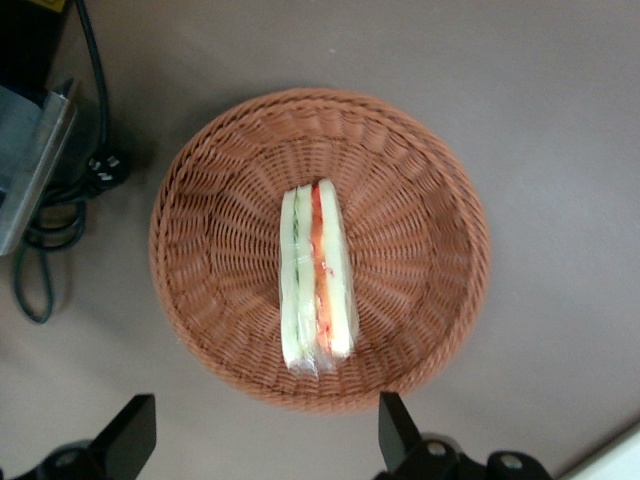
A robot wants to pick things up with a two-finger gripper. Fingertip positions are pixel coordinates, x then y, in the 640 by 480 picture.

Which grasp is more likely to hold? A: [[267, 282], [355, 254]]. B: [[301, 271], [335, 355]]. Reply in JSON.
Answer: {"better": "A", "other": "slips"}

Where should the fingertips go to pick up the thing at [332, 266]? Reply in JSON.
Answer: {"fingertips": [[263, 308], [369, 291]]}

